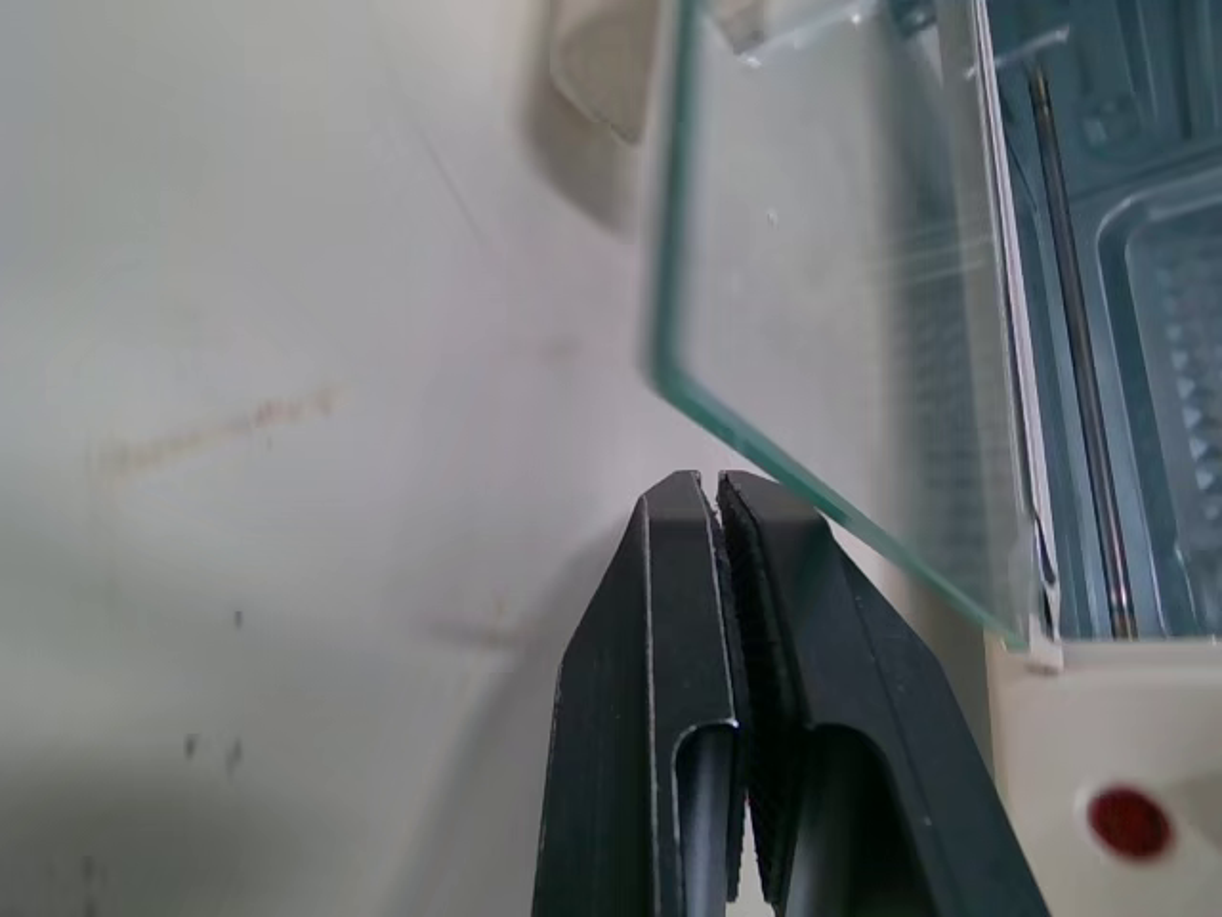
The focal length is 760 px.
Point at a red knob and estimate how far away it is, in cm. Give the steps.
Pixel: (1127, 822)
Edges: (1104, 844), (1156, 802)
Size in pixels = √((1156 - 1104)² + (844 - 802)²) = 67 px
Real size ≈ 1.3 cm
Depth = focal length × real size / size in pixels = 760 × 1.3 / 67 = 14.7 cm
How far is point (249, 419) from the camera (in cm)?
7.4
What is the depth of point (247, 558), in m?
0.072
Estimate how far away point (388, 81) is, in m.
0.095
